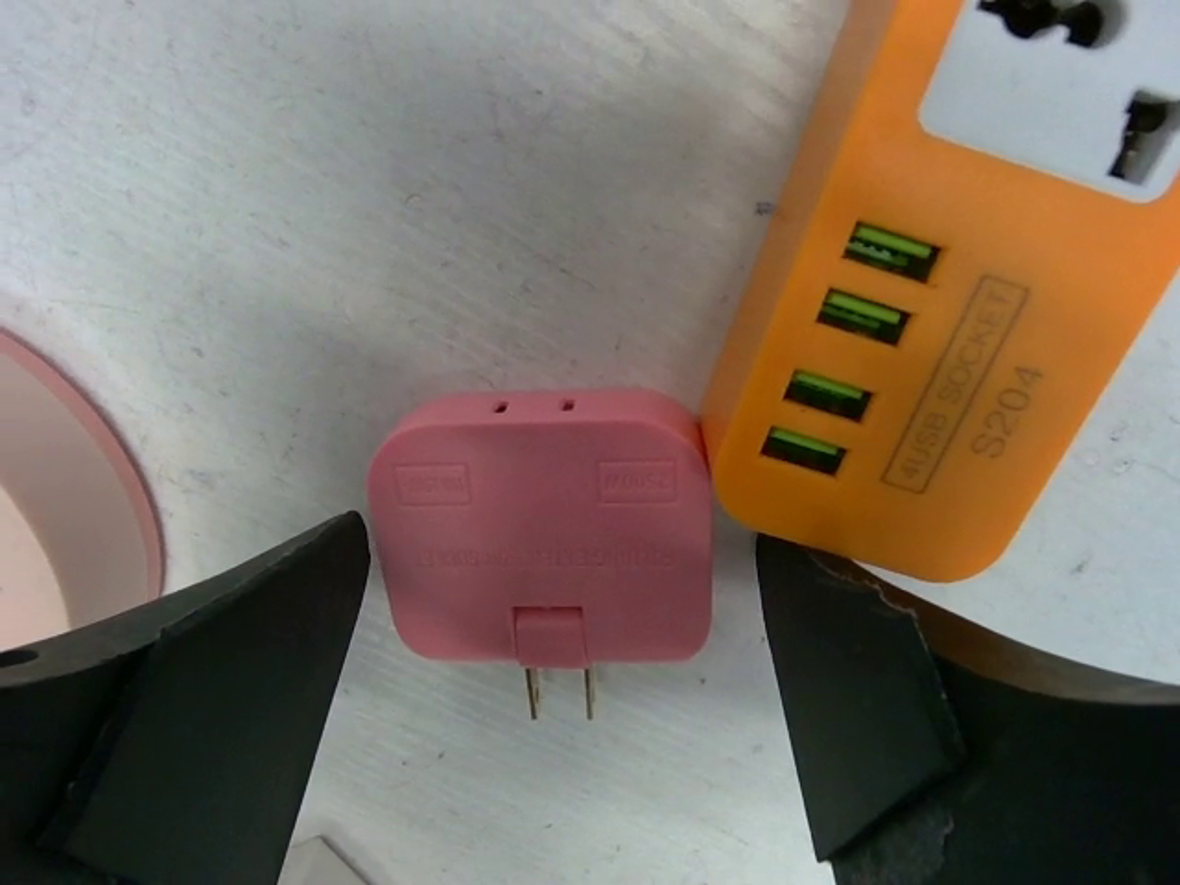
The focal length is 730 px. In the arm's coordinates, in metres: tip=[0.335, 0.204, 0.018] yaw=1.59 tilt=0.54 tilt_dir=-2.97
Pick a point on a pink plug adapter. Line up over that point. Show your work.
Pink plug adapter: at (542, 520)
Spot straight below the gripper: (560, 533)
Error right in the picture ≈ -0.001 m
Error up in the picture ≈ 0.009 m
Picture right, in the arm's axes = (cos(yaw), sin(yaw)) = (cos(1.59), sin(1.59)) = (-0.019, 1.000)
Picture up, in the arm's axes = (-sin(yaw), cos(yaw)) = (-1.000, -0.019)
Move = error right × picture right + error up × picture up = -0.001 × (-0.019, 1.000) + 0.009 × (-1.000, -0.019) = (-0.009, -0.001) m
Goal = tip + move = (0.335, 0.204) + (-0.009, -0.001) = (0.326, 0.203) m
Distance to move = √((-0.009)² + (-0.001)²) = 0.009 m
Lined up before the move (within 0.02 m)? 0.009 < 0.02, so yes
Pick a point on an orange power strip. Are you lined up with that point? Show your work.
Orange power strip: at (944, 308)
Spot straight below the gripper: (560, 533)
Error right in the picture ≈ 0.059 m
Error up in the picture ≈ 0.052 m
Picture right, in the arm's axes = (cos(yaw), sin(yaw)) = (cos(1.59), sin(1.59)) = (-0.019, 1.000)
Picture up, in the arm's axes = (-sin(yaw), cos(yaw)) = (-1.000, -0.019)
Move = error right × picture right + error up × picture up = 0.059 × (-0.019, 1.000) + 0.052 × (-1.000, -0.019) = (-0.053, 0.058) m
Goal = tip + move = (0.335, 0.204) + (-0.053, 0.058) = (0.282, 0.262) m
Distance to move = √((-0.053)² + 0.058²) = 0.079 m
Lined up (within 0.02 m)? 0.079 ≥ 0.02, so no
